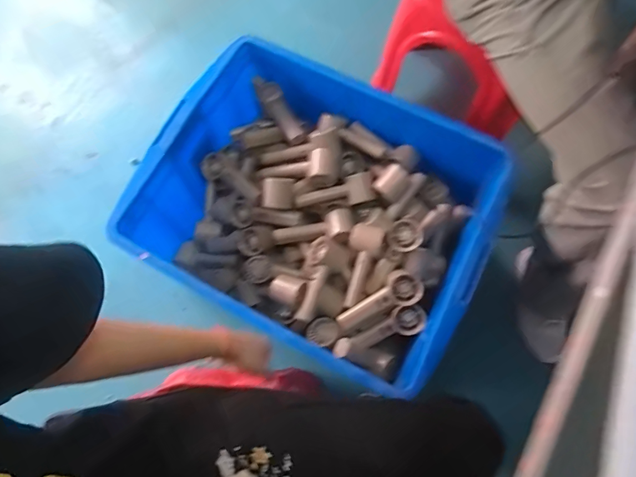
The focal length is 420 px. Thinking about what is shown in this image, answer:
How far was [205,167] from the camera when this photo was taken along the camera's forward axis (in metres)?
0.88

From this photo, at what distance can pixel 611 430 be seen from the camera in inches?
10.01

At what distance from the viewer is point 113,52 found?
1221 millimetres

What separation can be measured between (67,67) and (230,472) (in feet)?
4.17

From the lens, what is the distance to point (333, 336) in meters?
0.77

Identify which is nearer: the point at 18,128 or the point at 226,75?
the point at 226,75

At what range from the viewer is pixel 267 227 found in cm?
86.4

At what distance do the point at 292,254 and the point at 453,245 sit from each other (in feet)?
1.06

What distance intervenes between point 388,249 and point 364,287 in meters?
0.08

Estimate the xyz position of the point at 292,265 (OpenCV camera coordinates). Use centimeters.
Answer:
(-5.2, 5.7, 86.4)

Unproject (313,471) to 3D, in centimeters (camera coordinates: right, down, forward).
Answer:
(-0.5, 26.6, 48.0)

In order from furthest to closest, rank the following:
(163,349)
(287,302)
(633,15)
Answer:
(287,302) > (633,15) > (163,349)

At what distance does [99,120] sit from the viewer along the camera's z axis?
1.15m

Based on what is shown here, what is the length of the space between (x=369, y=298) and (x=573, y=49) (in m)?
0.48

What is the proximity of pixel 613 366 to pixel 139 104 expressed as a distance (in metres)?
1.18

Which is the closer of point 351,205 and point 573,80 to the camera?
point 573,80

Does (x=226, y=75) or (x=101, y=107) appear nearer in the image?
(x=226, y=75)

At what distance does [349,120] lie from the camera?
89.2cm

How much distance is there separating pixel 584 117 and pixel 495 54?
158 mm

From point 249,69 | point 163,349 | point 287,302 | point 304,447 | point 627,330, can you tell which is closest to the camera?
point 627,330

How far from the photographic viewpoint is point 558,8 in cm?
56.6

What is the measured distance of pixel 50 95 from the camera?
3.927 ft

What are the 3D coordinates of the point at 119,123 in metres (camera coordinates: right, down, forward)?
(-0.533, -0.308, 1.129)
